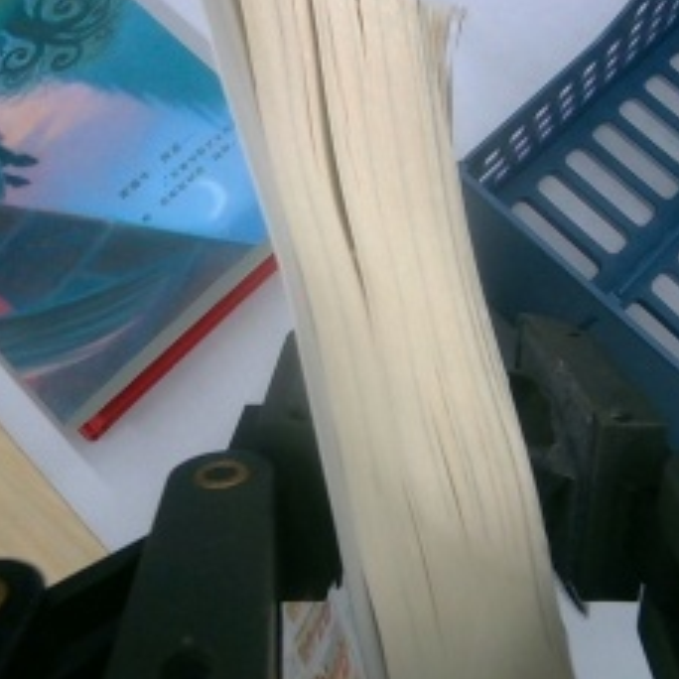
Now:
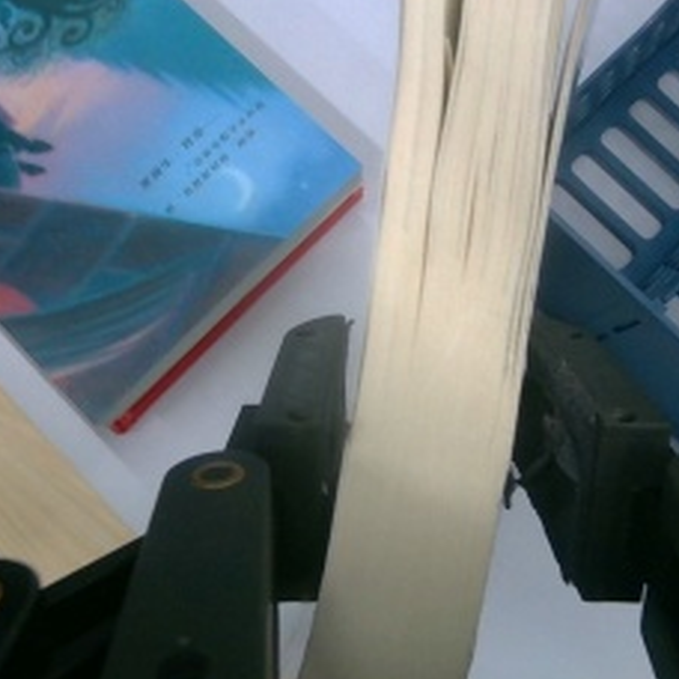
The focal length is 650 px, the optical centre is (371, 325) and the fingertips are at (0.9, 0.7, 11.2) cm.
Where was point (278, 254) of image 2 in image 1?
[251, 260]
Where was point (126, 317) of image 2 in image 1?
[100, 319]
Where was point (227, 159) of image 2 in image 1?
[203, 171]
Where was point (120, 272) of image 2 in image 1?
[96, 276]
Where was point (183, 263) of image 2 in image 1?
[157, 268]
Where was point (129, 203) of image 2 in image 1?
[107, 213]
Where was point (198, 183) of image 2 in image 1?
[173, 193]
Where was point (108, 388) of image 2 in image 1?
[78, 388]
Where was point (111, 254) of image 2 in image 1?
[88, 260]
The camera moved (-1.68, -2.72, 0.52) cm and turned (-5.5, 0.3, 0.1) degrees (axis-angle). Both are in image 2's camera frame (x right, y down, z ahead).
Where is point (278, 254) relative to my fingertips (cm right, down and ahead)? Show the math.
In image 1: (251, 260)
Lens distortion: small
With the camera's turn undone = (251, 260) rotated by (5.5, -0.3, -0.1) degrees = (246, 196)
Disparity in y = 196 - 254 = -58 px
Pixels from centre = 196 - 325 = -129 px
Depth = (focal length * move down - pixels from centre * move ahead) / disparity = (650 * (-2.72) - (-129) * 0.52) / (-58) = (-1768 - (-67.08)) / (-58) = -1700.92 / (-58) = 29.3 cm
Right of the camera = (x - centre x) * depth / focal length = (278 - 371) * 29.3 / 650 = -4.2 cm
Down from the camera = (y - centre y) * depth / focal length = (254 - 325) * 29.3 / 650 = -3.2 cm
Offset = (right, down, depth) - fingertips = (-4.2, -3.2, 29.3) - (0.9, 0.7, 11.2) = (-5.1, -3.9, 18.1) cm
Would closing now pinch that exact spot? no
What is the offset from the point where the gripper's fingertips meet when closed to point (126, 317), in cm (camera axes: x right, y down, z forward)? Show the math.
In image 1: (100, 319)
Lens distortion: small
With the camera's turn undone = (100, 319) rotated by (5.5, -0.3, -0.1) degrees = (94, 257)
Disparity in y = 257 - 317 = -60 px
Pixels from centre = 257 - 325 = -68 px
Depth = (focal length * move down - pixels from centre * move ahead) / disparity = (650 * (-2.72) - (-68) * 0.52) / (-60) = (-1768 - (-35.36)) / (-60) = -1732.64 / (-60) = 28.9 cm
Right of the camera = (x - centre x) * depth / focal length = (126 - 371) * 28.9 / 650 = -10.9 cm
Down from the camera = (y - centre y) * depth / focal length = (317 - 325) * 28.9 / 650 = -0.4 cm
Offset = (right, down, depth) - fingertips = (-10.9, -0.4, 28.9) - (0.9, 0.7, 11.2) = (-11.8, -1.1, 17.7) cm
Would closing now pinch that exact spot? no
